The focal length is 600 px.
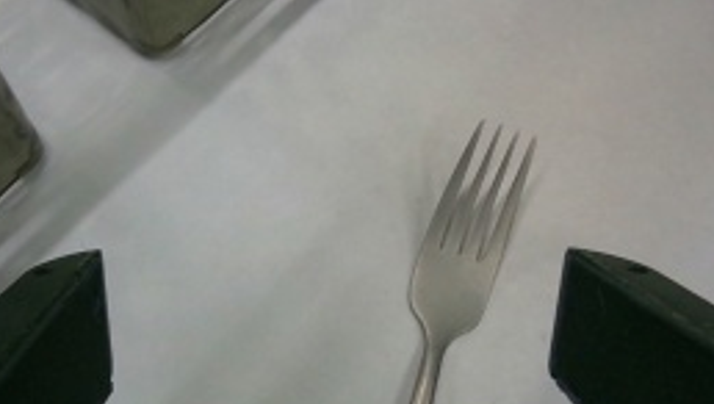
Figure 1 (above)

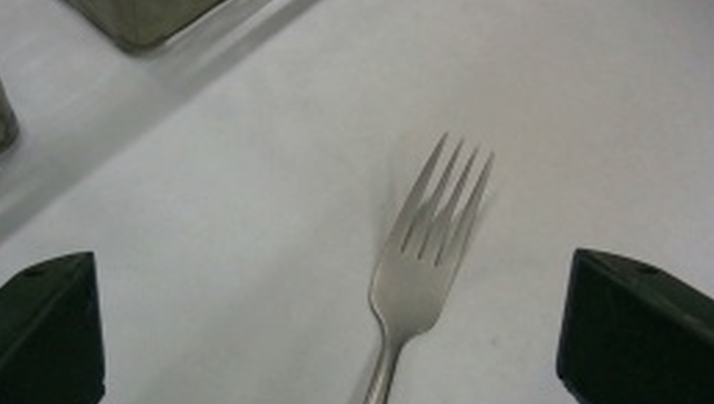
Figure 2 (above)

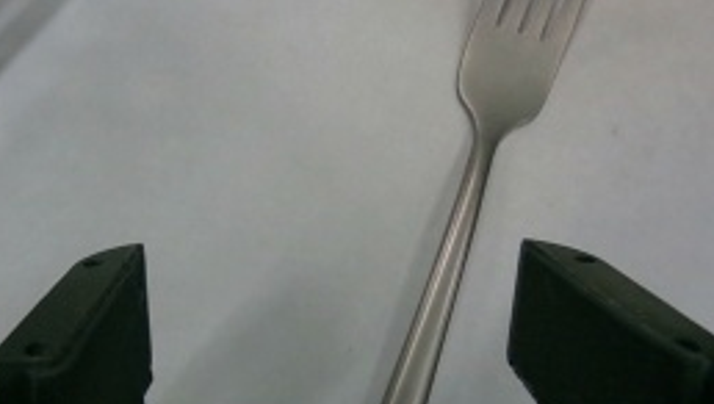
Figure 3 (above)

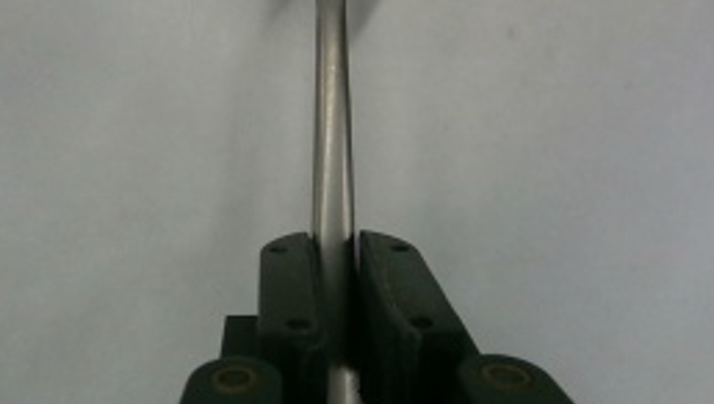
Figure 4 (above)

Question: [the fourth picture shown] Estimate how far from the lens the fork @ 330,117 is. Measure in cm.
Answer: Roughly 10.2 cm

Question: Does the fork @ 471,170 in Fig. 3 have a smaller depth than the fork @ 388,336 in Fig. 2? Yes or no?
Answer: Yes

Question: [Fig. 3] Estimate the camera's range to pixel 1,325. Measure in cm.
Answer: Roughly 13.3 cm

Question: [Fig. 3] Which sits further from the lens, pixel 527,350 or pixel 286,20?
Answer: Pixel 286,20

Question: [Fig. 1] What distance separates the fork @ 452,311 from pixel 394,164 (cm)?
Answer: Roughly 5.2 cm

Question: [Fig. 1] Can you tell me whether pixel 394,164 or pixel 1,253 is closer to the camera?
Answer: Pixel 1,253

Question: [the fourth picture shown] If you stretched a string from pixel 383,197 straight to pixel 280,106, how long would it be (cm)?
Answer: Roughly 2.9 cm

